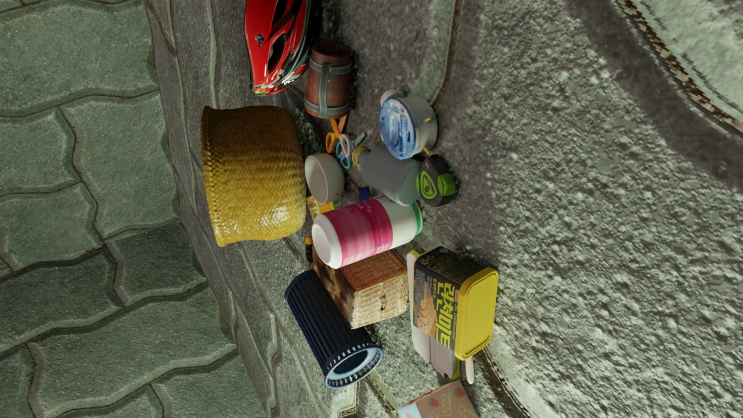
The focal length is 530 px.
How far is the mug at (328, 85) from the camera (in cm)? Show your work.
Edges: (331, 42), (325, 119)
Actual span across the view ≈ 13.3 cm
Span in pixels = sqrt((331 - 325)^2 + (119 - 42)^2) = 77 px
Depth = focal length * actual span / span in pixels = 530 * 13.3 / 77 = 91.5 cm
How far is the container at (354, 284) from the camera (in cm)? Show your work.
Edges: (312, 268), (406, 268)
Actual span across the view ≈ 17.7 cm
Span in pixels = 406 - 312 = 94 px
Depth = focal length * actual span / span in pixels = 530 * 17.7 / 94 = 99.8 cm
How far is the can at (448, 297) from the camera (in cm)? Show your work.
Edges: (454, 251), (455, 356)
Actual span across the view ≈ 15.0 cm
Span in pixels = sqrt((455 - 454)^2 + (356 - 251)^2) = 105 px
Depth = focal length * actual span / span in pixels = 530 * 15.0 / 105 = 75.7 cm
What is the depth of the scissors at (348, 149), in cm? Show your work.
Edges: (364, 131), (346, 169)
Actual span across the view ≈ 7.8 cm
Span in pixels = sqrt((364 - 346)^2 + (169 - 131)^2) = 42 px
Depth = focal length * actual span / span in pixels = 530 * 7.8 / 42 = 98.4 cm
